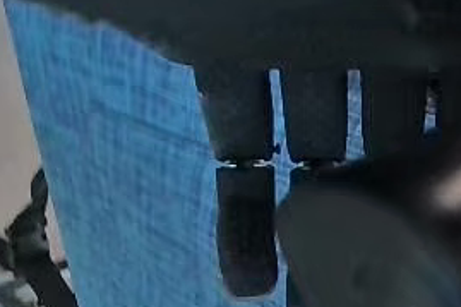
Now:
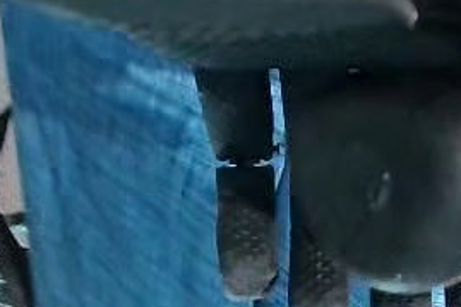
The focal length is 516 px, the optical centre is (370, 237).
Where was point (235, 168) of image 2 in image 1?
on the gripper
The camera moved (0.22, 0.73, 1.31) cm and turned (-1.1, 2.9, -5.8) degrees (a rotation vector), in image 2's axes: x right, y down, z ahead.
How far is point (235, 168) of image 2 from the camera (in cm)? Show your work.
Same point in image 1: it moves with the camera, so can't triangulate
Depth by eye ≈ 13.7 cm
